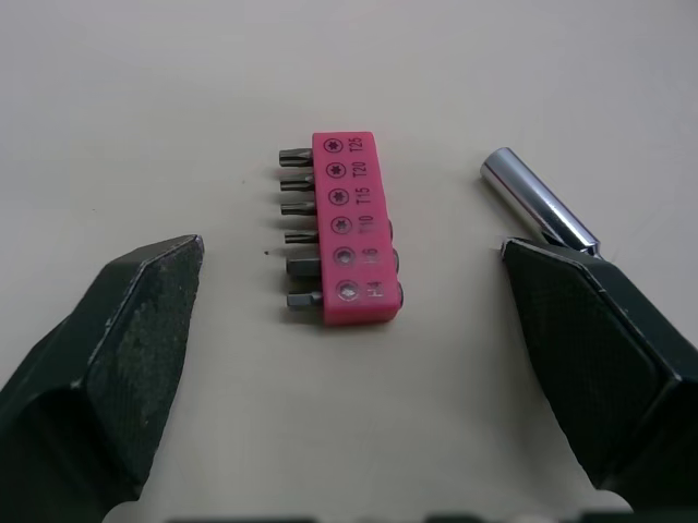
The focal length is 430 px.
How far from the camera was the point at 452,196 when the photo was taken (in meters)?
0.113

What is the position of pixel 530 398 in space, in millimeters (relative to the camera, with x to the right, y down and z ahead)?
(38, 29, 91)

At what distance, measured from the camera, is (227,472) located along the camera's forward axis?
82 millimetres

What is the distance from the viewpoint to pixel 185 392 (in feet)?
0.290

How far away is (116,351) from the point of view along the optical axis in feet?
0.198

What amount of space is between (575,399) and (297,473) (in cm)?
5.3

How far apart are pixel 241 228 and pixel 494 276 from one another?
0.064m

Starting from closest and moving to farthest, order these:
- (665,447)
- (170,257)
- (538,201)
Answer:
(665,447)
(170,257)
(538,201)

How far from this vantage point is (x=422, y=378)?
0.093 meters

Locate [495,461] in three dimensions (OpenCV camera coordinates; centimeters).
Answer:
(2.9, 4.0, 8.4)

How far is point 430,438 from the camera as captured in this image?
8.7 cm

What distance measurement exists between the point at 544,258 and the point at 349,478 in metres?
0.057

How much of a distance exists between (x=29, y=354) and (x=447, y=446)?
0.074 m

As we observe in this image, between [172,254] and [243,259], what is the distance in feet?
0.076

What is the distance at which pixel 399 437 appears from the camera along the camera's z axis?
0.288ft

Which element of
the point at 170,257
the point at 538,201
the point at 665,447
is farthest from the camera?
the point at 538,201

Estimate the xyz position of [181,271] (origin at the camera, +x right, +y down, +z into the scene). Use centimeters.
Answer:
(-3.4, 0.2, 8.7)

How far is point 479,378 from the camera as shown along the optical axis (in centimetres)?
9.3

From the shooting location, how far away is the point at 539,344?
0.082m

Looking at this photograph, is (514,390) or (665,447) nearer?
(665,447)

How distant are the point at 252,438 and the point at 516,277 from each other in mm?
64

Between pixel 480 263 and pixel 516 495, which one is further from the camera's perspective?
pixel 480 263
